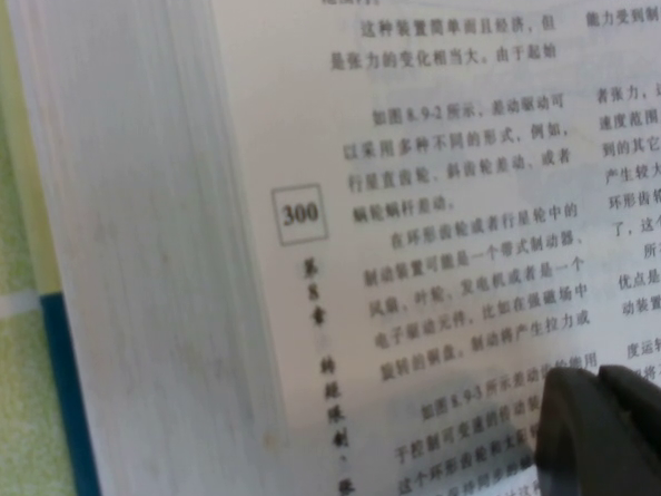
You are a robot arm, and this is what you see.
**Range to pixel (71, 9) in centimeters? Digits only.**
12

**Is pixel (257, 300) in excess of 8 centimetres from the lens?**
yep

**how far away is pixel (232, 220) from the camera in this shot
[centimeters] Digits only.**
12

